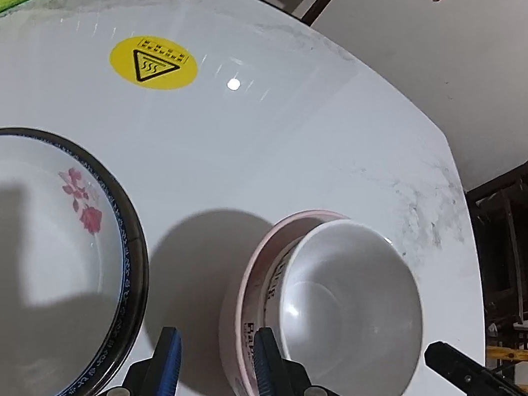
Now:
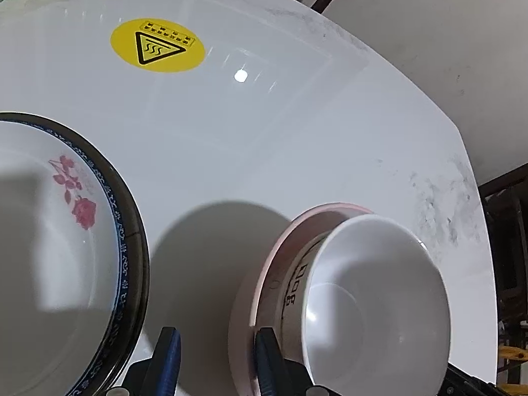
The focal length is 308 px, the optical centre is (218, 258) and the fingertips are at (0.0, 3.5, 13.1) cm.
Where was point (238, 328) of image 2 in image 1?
[227, 323]
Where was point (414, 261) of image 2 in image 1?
[386, 261]
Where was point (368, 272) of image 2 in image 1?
[345, 273]
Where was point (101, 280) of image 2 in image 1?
[106, 281]
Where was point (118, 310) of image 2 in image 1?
[121, 307]
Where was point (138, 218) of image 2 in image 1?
[138, 225]
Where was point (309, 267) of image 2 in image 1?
[286, 266]
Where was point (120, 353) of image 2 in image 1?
[120, 348]
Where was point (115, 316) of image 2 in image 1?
[118, 314]
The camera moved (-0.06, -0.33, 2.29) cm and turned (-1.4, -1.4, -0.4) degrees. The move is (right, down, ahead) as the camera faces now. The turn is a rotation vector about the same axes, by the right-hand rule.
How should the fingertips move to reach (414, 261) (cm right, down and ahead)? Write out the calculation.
Same point in image 1: (386, 261)
Lens distortion: too large to triangulate
Depth by eye ≈ 15.9 cm
Right of the camera ≈ 11.8 cm
Down from the camera ≈ 0.2 cm
Offset = (right, down, depth) - fingertips = (11.8, 0.2, 15.9) - (0.0, 3.5, 13.1) = (11.8, -3.3, 2.8) cm
Between the fingers? no
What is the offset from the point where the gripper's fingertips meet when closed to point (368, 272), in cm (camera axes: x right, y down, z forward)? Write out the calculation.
Same point in image 1: (345, 273)
Lens distortion: too large to triangulate
Depth by eye ≈ 17.7 cm
Right of the camera ≈ 9.4 cm
Down from the camera ≈ 0.9 cm
Offset = (right, down, depth) - fingertips = (9.4, 0.9, 17.7) - (0.0, 3.5, 13.1) = (9.4, -2.6, 4.6) cm
Between the fingers? no
